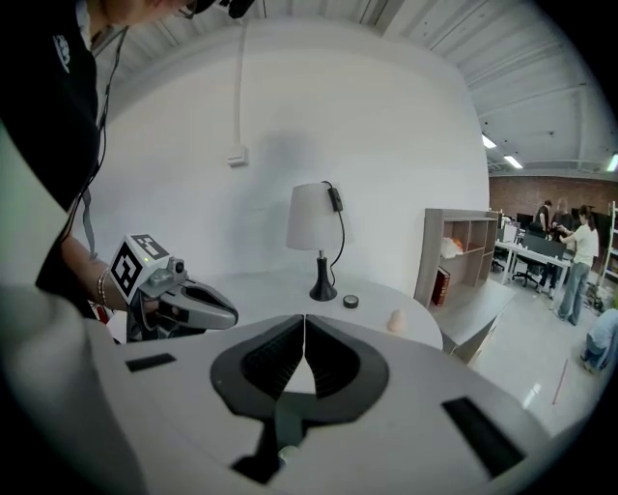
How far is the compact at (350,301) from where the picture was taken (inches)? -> It's roughly 16.7in from the lens.
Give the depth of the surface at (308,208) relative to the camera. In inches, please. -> Looks like 14.2in.
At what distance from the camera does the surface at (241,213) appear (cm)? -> Looks like 66.0cm.
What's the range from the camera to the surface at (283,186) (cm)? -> Close to 64.8cm.
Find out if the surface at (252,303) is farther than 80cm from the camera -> no
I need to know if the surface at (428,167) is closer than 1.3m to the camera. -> yes
